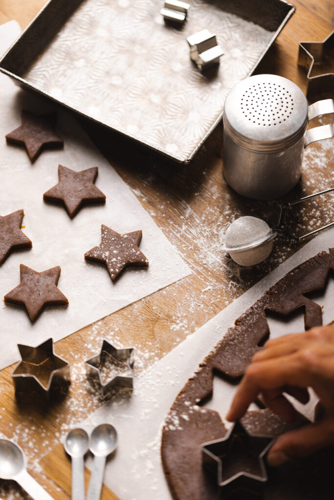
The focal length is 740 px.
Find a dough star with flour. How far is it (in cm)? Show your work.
Pixel: (118, 251)
Opposite edges: (86, 252), (143, 253)
Size in the image = √((143 − 86)² + (253 − 252)²) = 57 px
Real size ≈ 5.3 cm
Distance = focal length × real size ÷ size in the image = 740 × 5.3 ÷ 57 = 68.8 cm
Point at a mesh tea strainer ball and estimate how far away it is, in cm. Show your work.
Pixel: (249, 240)
Opposite edges: (231, 257), (267, 224)
Size in the image = √((267 − 231)² + (257 − 224)²) = 49 px
Real size ≈ 4.4 cm
Distance = focal length × real size ÷ size in the image = 740 × 4.4 ÷ 49 = 66.4 cm
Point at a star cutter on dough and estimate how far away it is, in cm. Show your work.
Pixel: (223, 452)
Opposite edges: (231, 427), (244, 488)
Size in the image = √((244 − 231)² + (488 − 427)²) = 62 px
Real size ≈ 4.9 cm
Distance = focal length × real size ÷ size in the image = 740 × 4.9 ÷ 62 = 58.5 cm
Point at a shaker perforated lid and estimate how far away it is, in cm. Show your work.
Pixel: (265, 112)
Opposite edges: (224, 113), (307, 111)
Size in the image = √((307 − 224)² + (113 − 111)²) = 83 px
Real size ≈ 7.2 cm
Distance = focal length × real size ÷ size in the image = 740 × 7.2 ÷ 83 = 64.2 cm
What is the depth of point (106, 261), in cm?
68.9
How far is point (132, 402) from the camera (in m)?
0.636
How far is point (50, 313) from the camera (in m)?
0.675
